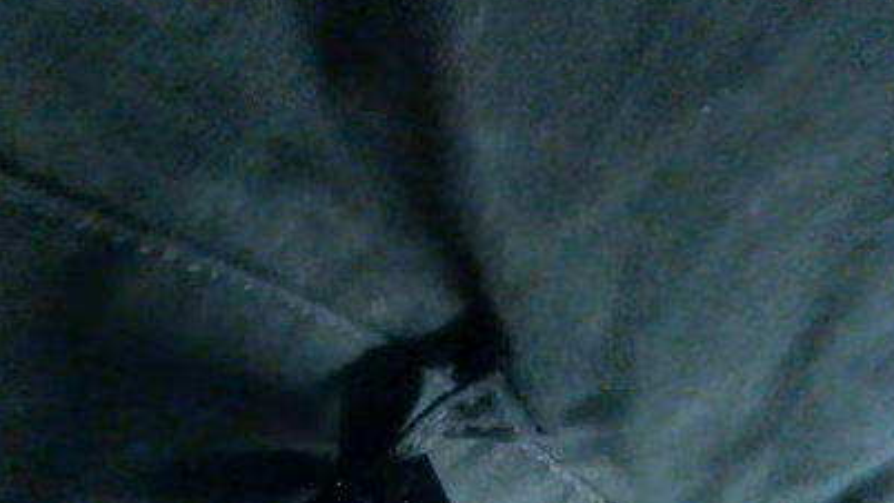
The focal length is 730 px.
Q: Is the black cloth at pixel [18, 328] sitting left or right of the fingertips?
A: left
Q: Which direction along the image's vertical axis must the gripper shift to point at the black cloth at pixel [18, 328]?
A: up
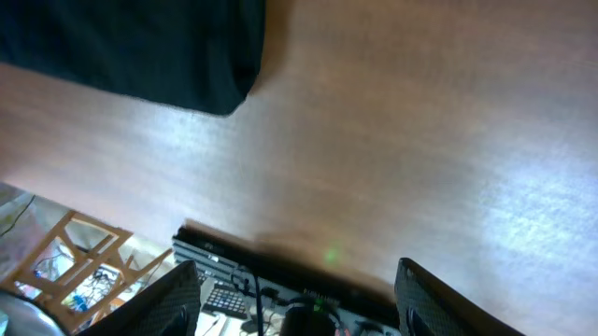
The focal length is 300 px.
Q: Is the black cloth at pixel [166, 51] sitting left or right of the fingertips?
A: left
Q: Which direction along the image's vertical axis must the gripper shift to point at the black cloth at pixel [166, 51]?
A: up
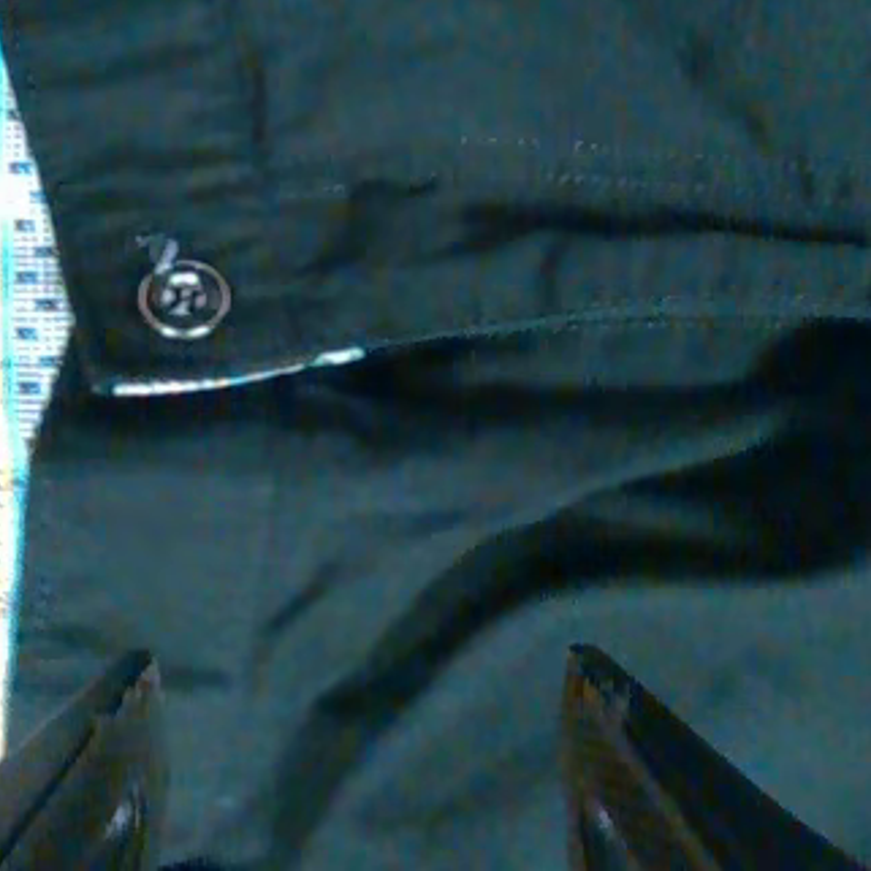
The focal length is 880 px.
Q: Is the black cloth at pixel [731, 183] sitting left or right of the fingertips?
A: right
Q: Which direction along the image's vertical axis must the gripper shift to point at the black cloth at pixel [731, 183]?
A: up
